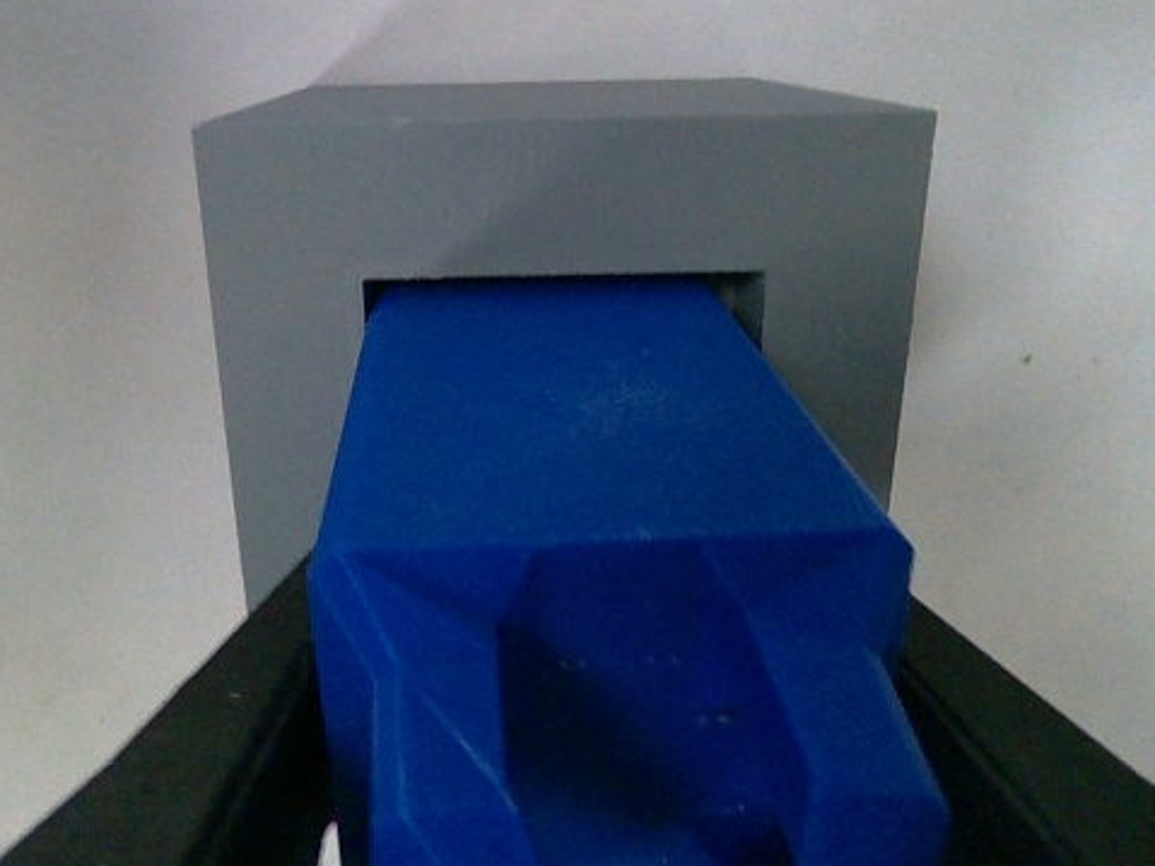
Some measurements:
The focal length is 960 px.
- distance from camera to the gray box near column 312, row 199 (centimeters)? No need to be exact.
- approximately 11 centimetres
